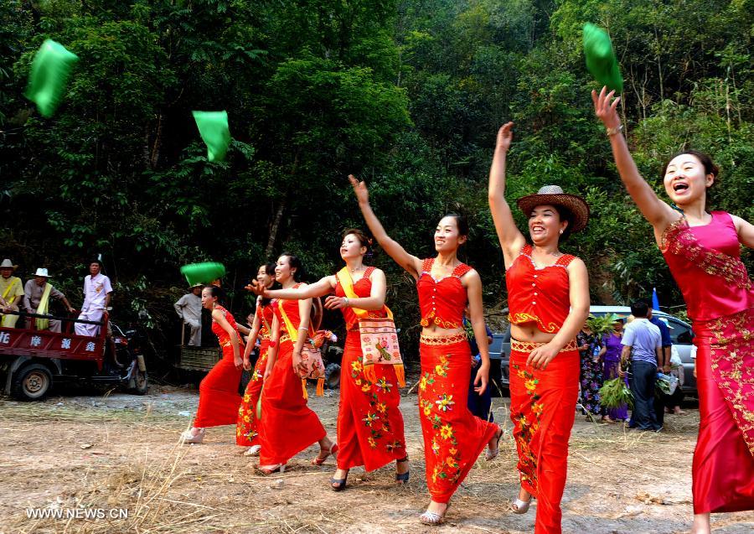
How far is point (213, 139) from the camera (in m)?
4.566
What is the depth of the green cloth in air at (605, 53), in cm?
334.6
